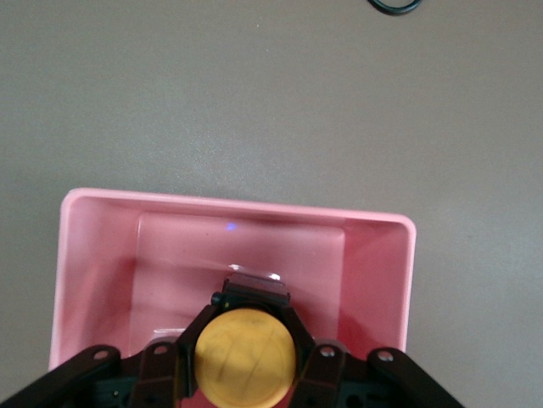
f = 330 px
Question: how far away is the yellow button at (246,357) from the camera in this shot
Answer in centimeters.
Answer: Around 11.7 cm.

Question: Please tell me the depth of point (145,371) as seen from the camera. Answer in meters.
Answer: Around 0.101 m.

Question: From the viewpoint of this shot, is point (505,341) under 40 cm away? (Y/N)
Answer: Y.

